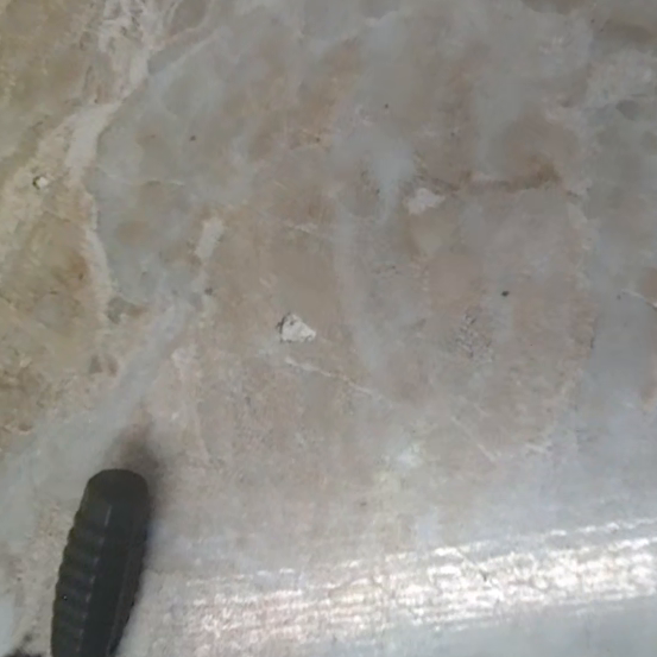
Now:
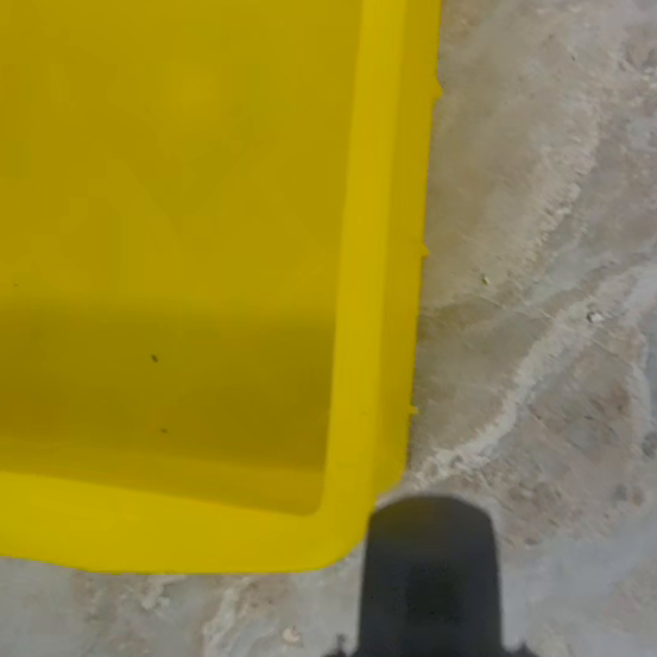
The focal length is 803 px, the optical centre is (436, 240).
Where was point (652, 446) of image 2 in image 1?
[116, 311]
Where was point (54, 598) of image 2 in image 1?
out of view
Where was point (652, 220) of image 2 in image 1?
[77, 57]
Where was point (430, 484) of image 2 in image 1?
out of view
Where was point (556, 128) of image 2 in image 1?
out of view
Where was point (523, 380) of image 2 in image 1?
out of view
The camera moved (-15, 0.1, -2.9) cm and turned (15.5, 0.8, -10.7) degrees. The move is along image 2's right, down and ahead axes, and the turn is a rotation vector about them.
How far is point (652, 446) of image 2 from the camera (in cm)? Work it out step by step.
Match in image 1: (116, 311)
Lens distortion: small, but non-square pixels can throw off triangulation
Estimated depth ≈ 22.1 cm
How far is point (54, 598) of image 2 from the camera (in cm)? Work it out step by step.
Match in image 1: out of view, so can't triangulate
Estimated depth ≈ 24.6 cm
